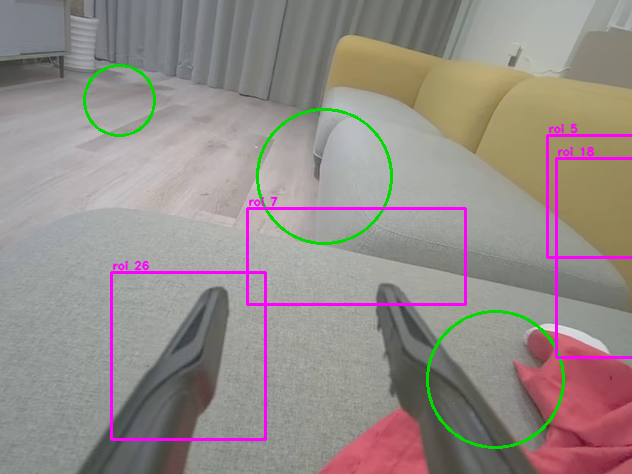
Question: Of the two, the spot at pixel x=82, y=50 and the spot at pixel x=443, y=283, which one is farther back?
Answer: Comparing the spot at pixel x=443, y=283 and the spot at pixel x=82, y=50, the more distant object is the spot at pixel x=82, y=50.

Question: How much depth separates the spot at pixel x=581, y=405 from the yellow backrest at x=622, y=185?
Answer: Behind the spot at pixel x=581, y=405, at a greater camera distance, sits the yellow backrest at x=622, y=185, by 61.4 centimetres.

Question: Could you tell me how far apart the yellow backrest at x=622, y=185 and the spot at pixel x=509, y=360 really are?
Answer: From the yellow backrest at x=622, y=185 to the spot at pixel x=509, y=360 it is 78.5 centimetres.

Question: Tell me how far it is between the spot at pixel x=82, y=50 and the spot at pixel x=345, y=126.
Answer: Taking depth into account, the spot at pixel x=82, y=50 and the spot at pixel x=345, y=126 are 240.4 centimetres apart.

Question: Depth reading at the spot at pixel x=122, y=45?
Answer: The depth of the spot at pixel x=122, y=45 is 342.0 centimetres.

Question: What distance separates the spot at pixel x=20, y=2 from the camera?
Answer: From the lens, the spot at pixel x=20, y=2 is about 197.3 centimetres away.

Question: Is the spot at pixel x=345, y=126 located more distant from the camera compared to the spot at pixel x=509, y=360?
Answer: yes

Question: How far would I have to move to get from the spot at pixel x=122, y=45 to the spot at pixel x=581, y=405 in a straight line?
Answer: The distance from the spot at pixel x=122, y=45 to the spot at pixel x=581, y=405 is 411.9 centimetres.

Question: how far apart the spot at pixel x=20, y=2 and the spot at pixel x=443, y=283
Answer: The estimated distance from the spot at pixel x=443, y=283 to the spot at pixel x=20, y=2 is 263.5 centimetres.

